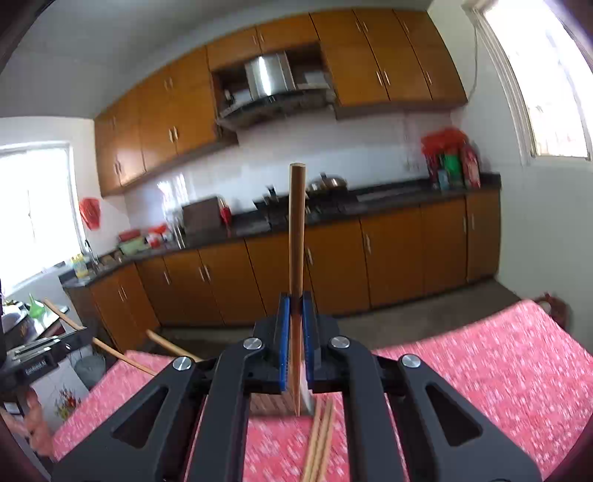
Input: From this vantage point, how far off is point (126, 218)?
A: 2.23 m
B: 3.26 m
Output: A
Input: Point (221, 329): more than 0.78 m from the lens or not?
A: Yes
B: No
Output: A
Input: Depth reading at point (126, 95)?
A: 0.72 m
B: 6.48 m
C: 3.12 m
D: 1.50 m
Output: D
